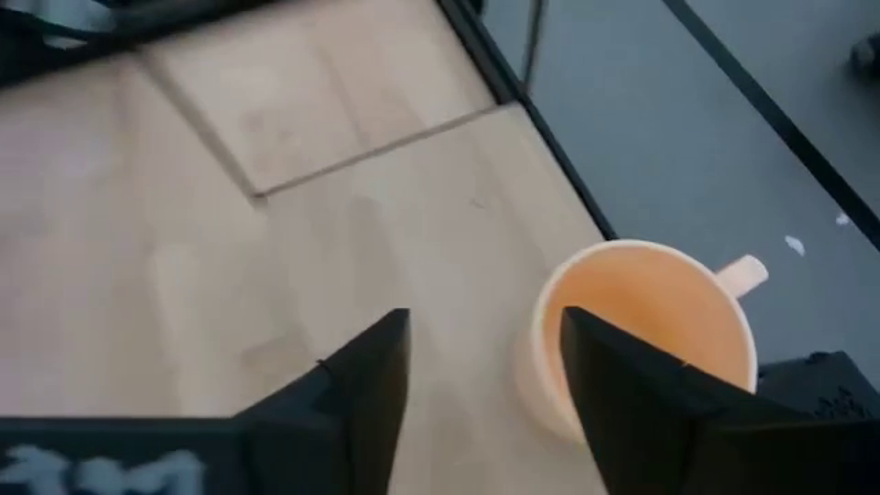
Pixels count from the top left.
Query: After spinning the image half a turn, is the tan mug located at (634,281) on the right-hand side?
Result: no
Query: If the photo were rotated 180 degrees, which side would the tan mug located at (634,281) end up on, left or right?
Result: left
